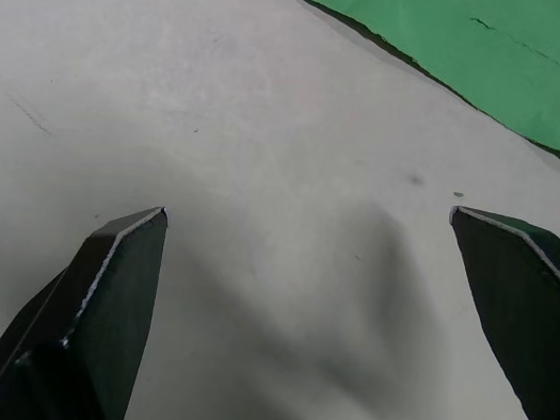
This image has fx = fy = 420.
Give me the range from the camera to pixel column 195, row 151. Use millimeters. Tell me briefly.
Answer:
Pixel column 195, row 151 lies at roughly 123 mm from the camera.
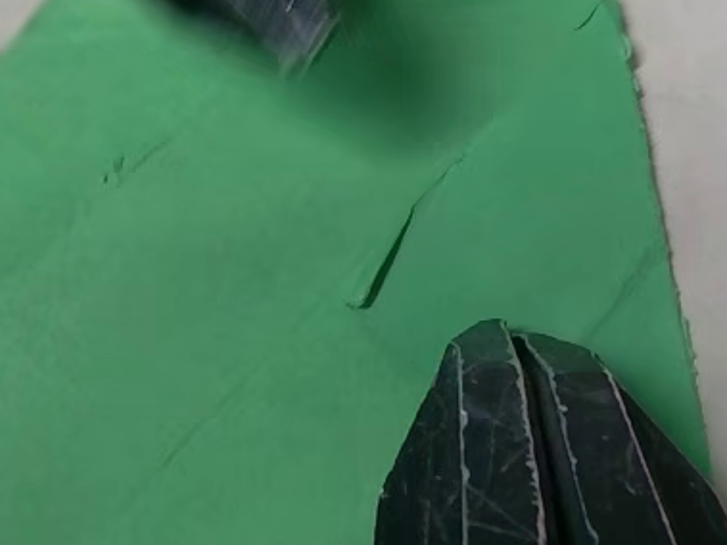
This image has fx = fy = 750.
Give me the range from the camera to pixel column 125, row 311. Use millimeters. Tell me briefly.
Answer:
Pixel column 125, row 311 lies at roughly 118 mm from the camera.
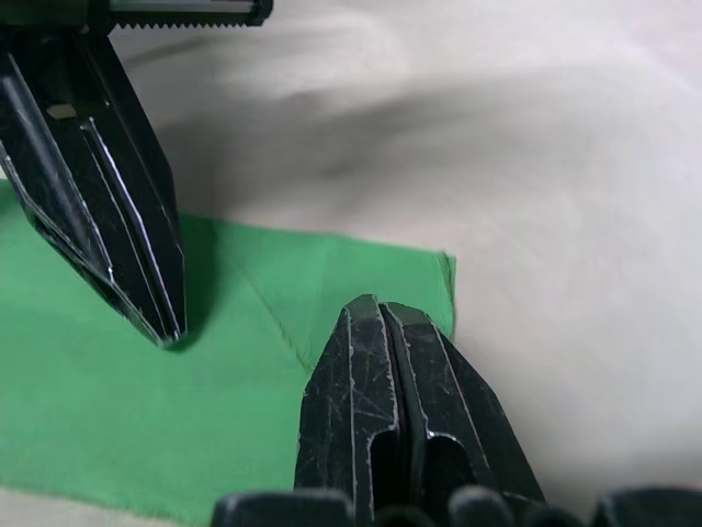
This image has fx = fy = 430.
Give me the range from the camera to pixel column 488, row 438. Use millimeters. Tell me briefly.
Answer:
Pixel column 488, row 438 lies at roughly 60 mm from the camera.
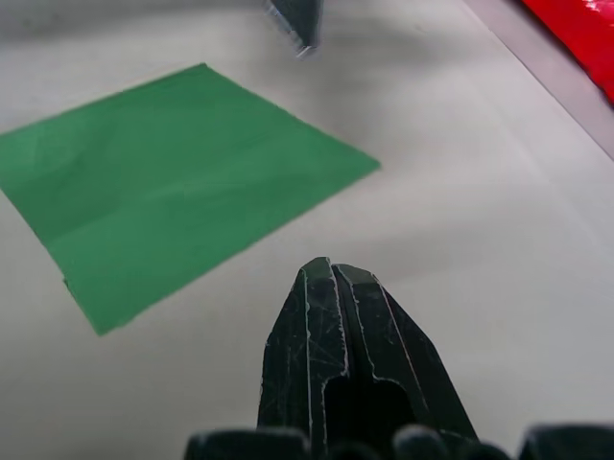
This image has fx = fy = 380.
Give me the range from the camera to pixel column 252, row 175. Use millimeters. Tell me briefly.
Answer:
Pixel column 252, row 175 lies at roughly 161 mm from the camera.
